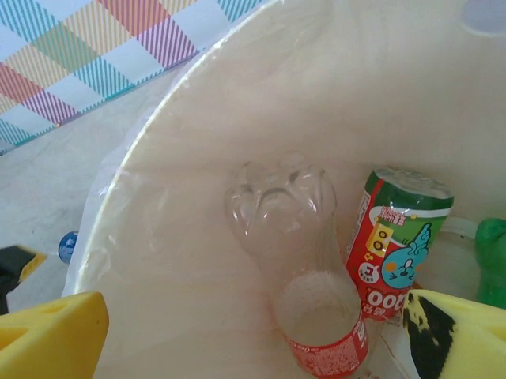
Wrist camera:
Question: The green bottle at (494, 260), left or right of the fingertips, and how much?
Answer: I'd say 168 mm to the right.

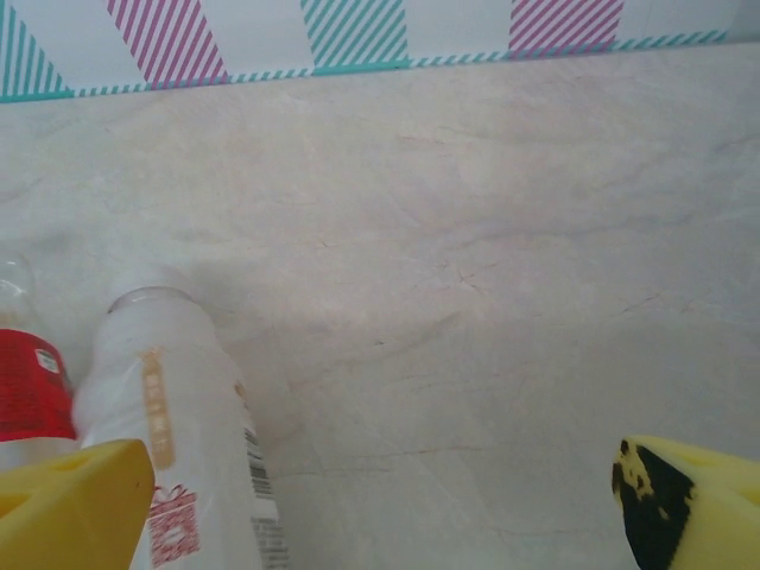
Question: The white bottle at (178, 392), left or right of the fingertips, and how much?
Answer: I'd say 74 mm to the left.

